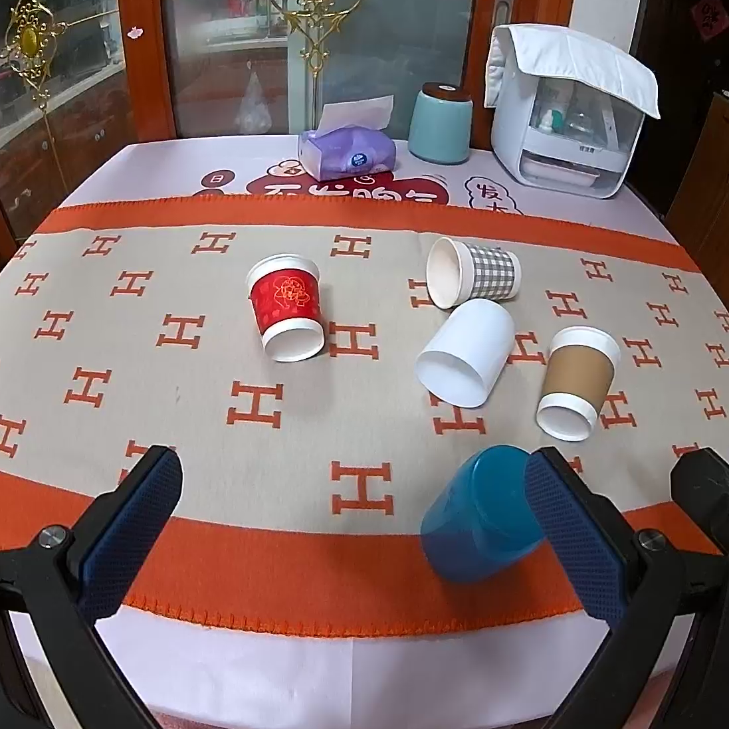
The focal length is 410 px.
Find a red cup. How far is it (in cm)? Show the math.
Position in the image: (286, 307)
Edges: (279, 254), (293, 362)
Apparent size = √((293 − 279)² + (362 − 254)²) = 109 px
True size ≈ 10.0 cm
Distance = focal length × true size ÷ apparent size = 410 × 10.0 ÷ 109 = 37.6 cm
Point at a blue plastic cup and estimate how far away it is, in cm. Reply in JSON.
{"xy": [477, 516], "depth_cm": 19.2}
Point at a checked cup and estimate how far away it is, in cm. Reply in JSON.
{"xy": [474, 280], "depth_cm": 39.0}
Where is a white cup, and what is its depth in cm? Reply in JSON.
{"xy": [467, 353], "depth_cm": 31.8}
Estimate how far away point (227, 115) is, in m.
0.76
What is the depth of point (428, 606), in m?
0.24
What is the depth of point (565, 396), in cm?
29.9
